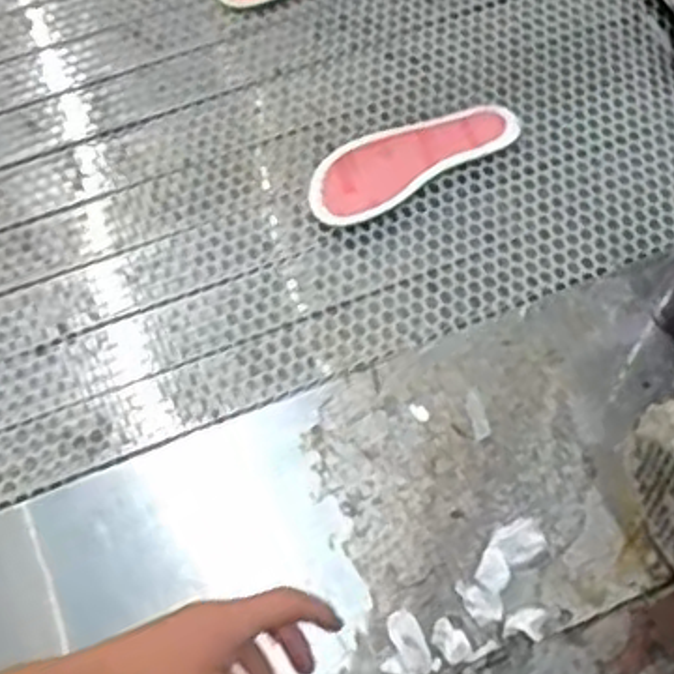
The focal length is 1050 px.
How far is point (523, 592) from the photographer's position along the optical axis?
0.783 m

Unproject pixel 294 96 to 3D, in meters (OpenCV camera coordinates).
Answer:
(-0.042, -0.242, 1.039)

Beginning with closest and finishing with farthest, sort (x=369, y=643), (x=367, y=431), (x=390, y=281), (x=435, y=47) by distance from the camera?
(x=369, y=643), (x=367, y=431), (x=390, y=281), (x=435, y=47)

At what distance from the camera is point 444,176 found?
993mm

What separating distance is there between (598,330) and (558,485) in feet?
0.475

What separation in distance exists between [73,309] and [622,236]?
1.680 feet

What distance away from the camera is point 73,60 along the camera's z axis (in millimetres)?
1058

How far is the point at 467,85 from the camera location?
1.044 meters

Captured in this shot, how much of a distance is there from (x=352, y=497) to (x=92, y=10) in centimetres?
59.4

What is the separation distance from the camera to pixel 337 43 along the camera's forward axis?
1059 mm

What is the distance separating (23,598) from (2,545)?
42 mm

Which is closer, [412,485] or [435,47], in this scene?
[412,485]

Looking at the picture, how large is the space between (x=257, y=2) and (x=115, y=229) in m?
0.296

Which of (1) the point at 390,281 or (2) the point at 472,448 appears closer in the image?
(2) the point at 472,448

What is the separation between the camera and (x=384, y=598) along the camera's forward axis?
31.30 inches

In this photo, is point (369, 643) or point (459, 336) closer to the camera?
point (369, 643)

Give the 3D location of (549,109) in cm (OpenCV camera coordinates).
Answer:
(21.3, -22.8, 104.1)

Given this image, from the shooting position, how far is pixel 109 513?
0.828 m

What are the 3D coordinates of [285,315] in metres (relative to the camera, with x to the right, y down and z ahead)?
(-0.046, -0.020, 0.946)

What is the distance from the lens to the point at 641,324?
89.9 centimetres

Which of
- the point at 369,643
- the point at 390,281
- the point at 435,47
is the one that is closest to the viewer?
the point at 369,643

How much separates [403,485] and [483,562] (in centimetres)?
8.9

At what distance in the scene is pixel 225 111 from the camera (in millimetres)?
1037
